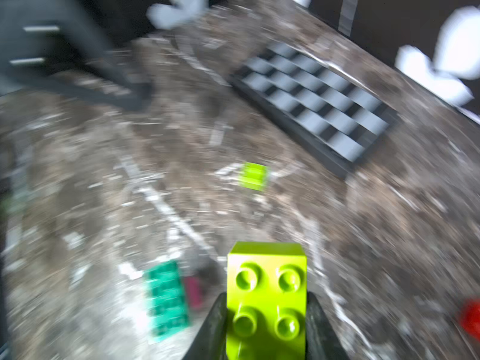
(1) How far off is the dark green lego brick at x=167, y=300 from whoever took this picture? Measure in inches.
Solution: It's 7.7in away.
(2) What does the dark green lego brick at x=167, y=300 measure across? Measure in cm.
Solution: My estimate is 3.5cm.
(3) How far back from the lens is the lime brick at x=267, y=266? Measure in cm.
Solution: The depth is 7.8cm.
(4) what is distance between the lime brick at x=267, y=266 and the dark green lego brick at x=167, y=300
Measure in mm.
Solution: My estimate is 168mm.
